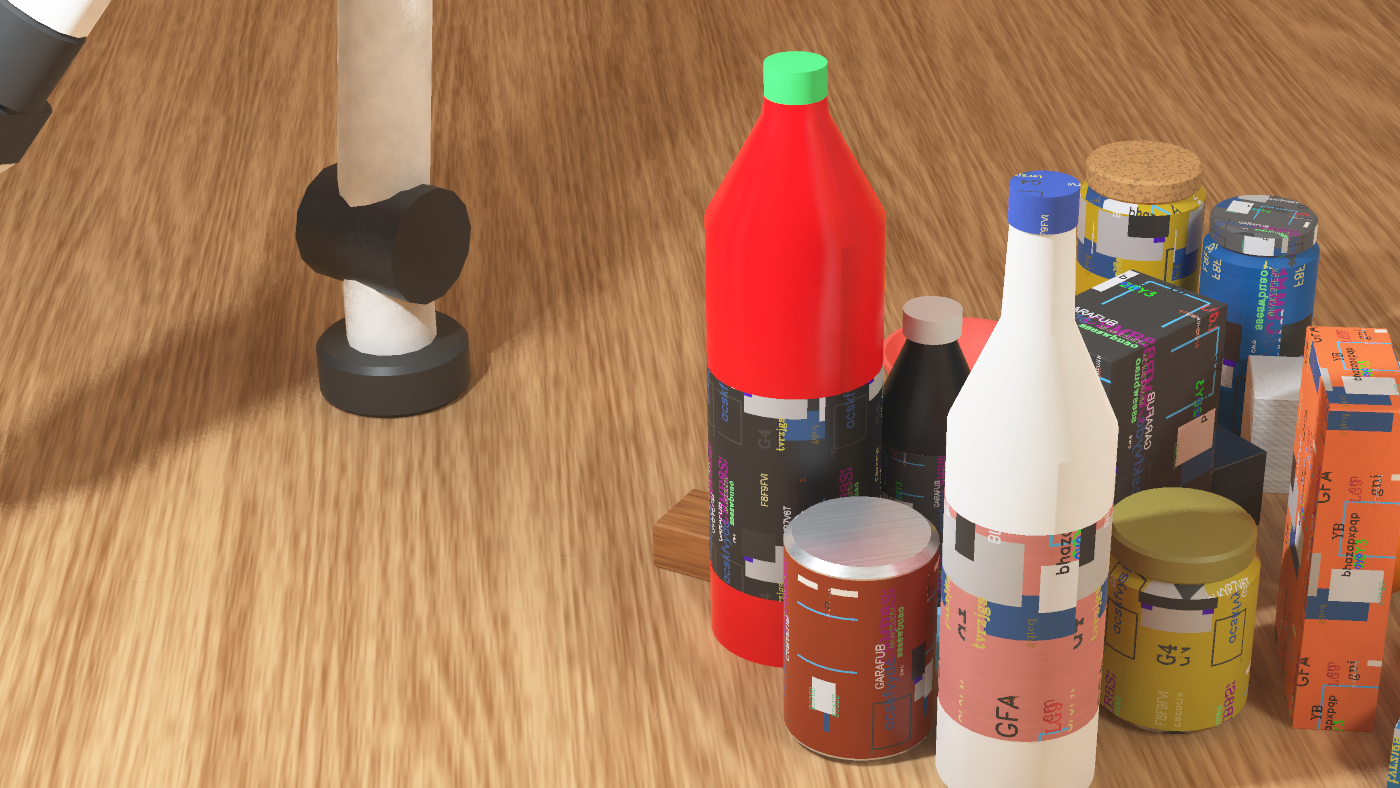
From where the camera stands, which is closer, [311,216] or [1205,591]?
[1205,591]

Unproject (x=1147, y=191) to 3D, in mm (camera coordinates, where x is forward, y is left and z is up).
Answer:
(1445, -261, 118)

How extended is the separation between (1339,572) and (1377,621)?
0.033 m

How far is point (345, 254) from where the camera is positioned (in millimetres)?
1481

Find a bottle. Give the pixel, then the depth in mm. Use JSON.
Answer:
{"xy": [788, 345], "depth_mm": 1182}

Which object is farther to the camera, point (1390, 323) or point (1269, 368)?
point (1390, 323)

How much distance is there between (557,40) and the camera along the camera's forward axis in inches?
84.07

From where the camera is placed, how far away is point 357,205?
147.6cm

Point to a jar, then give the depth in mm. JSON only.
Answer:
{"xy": [1179, 610], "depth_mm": 1171}

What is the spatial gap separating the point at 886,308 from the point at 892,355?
0.117 metres

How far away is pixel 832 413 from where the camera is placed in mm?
1202

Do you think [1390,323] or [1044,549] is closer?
[1044,549]

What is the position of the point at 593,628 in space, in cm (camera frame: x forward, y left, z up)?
(130.3, 5.6, -12.3)

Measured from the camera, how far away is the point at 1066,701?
1132 millimetres

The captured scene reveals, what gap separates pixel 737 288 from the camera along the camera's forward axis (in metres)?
1.180

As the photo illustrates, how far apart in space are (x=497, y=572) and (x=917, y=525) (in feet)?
0.923

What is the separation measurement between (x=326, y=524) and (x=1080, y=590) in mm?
484

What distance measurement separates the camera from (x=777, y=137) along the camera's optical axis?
3.813 ft

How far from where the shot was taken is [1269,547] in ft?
4.478
